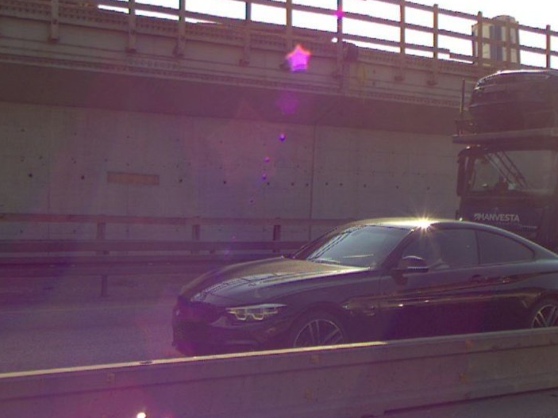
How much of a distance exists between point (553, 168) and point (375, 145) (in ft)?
20.1

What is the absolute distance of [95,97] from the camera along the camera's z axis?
16.4 m

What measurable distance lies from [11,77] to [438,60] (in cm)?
1097

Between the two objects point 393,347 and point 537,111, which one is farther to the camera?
point 537,111

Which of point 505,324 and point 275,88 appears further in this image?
point 275,88

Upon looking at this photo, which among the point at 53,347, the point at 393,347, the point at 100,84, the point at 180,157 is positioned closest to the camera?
the point at 393,347

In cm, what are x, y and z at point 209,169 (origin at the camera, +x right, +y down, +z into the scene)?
(-162, -89, 1815)

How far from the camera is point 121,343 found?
26.7 ft

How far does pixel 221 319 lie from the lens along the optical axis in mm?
7093

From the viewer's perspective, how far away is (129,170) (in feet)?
55.8

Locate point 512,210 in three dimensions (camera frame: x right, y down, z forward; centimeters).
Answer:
(390, 3, 1331)

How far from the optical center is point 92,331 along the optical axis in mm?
8733

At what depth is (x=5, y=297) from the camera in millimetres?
11739

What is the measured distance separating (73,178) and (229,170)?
381 centimetres

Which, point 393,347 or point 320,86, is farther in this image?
point 320,86

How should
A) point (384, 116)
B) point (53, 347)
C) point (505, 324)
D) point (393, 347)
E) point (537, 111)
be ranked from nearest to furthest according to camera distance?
point (393, 347), point (505, 324), point (53, 347), point (537, 111), point (384, 116)

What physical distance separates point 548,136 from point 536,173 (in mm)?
2528

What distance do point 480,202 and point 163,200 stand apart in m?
7.08

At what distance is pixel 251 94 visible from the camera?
59.1 ft

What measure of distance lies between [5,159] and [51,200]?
4.09 feet

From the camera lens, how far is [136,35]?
52.3 ft

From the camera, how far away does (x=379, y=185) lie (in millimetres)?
20928

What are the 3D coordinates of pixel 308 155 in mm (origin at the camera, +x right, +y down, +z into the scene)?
(719, -1283, 19635)
